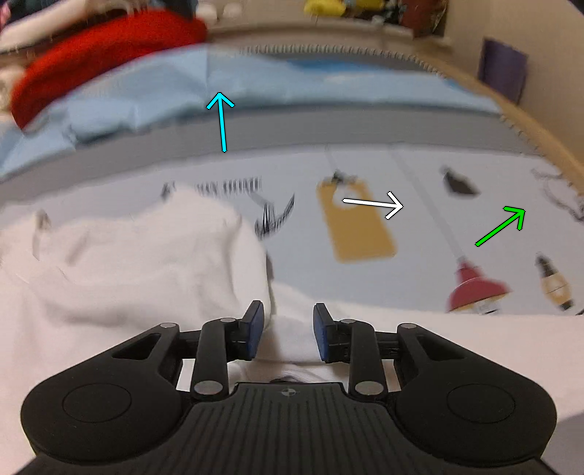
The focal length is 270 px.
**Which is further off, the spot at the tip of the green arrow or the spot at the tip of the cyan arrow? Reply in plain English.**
I think the spot at the tip of the cyan arrow.

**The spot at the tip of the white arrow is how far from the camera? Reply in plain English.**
It's roughly 26.2 cm from the lens.

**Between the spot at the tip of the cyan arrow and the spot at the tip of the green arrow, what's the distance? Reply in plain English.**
Close to 50.4 cm.

